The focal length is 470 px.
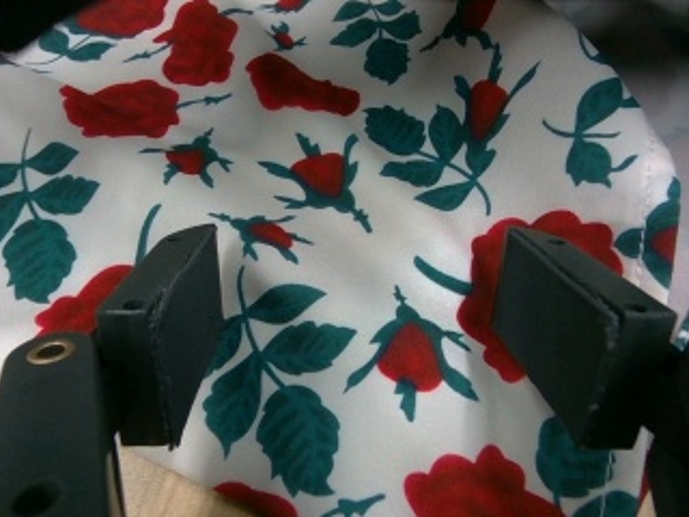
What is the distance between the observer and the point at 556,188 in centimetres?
12.6

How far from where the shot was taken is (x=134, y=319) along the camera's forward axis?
0.069 m

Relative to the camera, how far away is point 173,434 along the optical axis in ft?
0.247

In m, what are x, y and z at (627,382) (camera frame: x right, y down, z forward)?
(0.044, 0.019, 0.074)

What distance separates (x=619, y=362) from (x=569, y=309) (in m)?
0.012

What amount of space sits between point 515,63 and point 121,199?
0.125 meters

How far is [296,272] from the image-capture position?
4.44 inches

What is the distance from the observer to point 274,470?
96 mm

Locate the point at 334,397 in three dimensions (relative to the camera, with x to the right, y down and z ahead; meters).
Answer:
(-0.002, 0.029, 0.099)

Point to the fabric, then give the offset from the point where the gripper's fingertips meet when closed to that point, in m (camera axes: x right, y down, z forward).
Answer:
(317, 173), offset (-0.012, -0.028, 0.031)

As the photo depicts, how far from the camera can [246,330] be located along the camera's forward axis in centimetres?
10.5

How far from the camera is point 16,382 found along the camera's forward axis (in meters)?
0.061

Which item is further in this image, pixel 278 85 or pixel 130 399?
pixel 278 85

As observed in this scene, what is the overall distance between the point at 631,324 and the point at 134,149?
0.444 ft

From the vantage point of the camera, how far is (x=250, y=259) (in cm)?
11.4

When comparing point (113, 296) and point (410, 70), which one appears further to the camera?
point (410, 70)

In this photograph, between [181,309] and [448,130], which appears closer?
[181,309]

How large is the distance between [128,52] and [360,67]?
3.17 inches
